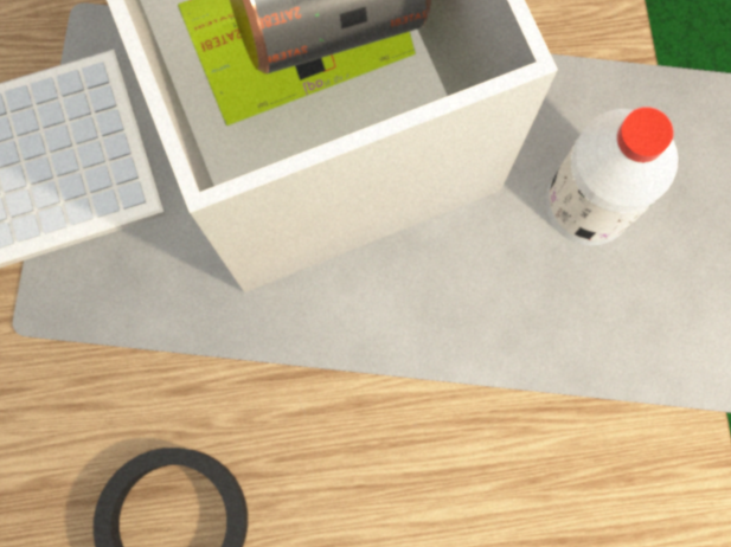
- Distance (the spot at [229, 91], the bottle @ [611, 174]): 0.256 meters.
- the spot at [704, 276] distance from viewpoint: 0.704 meters.
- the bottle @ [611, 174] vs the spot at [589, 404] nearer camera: The bottle @ [611, 174].
